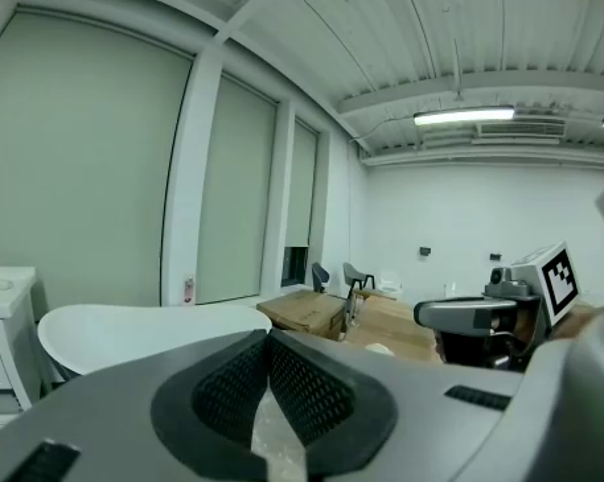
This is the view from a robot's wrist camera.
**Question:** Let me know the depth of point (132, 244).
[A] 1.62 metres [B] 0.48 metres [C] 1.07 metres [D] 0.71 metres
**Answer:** [C] 1.07 metres

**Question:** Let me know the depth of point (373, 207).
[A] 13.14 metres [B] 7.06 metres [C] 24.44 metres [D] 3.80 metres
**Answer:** [D] 3.80 metres

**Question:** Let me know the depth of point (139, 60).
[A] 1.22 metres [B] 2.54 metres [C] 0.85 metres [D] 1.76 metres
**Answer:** [C] 0.85 metres

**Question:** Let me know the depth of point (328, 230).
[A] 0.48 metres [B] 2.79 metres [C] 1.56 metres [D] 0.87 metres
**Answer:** [B] 2.79 metres

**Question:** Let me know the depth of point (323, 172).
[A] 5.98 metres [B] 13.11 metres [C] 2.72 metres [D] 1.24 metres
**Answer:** [C] 2.72 metres

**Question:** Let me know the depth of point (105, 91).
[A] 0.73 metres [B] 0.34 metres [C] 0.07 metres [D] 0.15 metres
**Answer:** [A] 0.73 metres

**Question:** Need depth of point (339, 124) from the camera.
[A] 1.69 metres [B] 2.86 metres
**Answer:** [B] 2.86 metres

